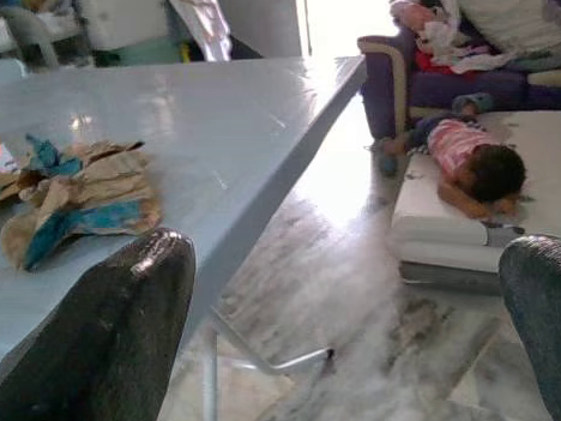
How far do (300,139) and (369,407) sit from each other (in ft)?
2.478

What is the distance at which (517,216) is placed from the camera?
1.221 m

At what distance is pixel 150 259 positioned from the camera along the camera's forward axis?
8.4cm

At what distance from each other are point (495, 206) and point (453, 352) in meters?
0.396

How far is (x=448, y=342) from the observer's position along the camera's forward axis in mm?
1191

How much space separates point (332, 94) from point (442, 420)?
0.745m

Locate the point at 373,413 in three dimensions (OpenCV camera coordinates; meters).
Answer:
(0.205, 0.446, 1.050)

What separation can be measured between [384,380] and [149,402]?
113.4 cm

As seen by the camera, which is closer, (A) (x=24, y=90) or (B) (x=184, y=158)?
(B) (x=184, y=158)

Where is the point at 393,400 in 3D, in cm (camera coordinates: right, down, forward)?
(25.5, 42.6, 106.9)

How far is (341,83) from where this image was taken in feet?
2.376

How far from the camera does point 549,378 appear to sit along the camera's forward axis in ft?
0.267

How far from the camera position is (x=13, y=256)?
358 millimetres

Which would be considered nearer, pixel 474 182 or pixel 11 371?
pixel 11 371

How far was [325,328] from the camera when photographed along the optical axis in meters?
1.291

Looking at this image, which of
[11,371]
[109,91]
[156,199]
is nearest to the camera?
[11,371]

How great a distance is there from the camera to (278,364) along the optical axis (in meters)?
1.204
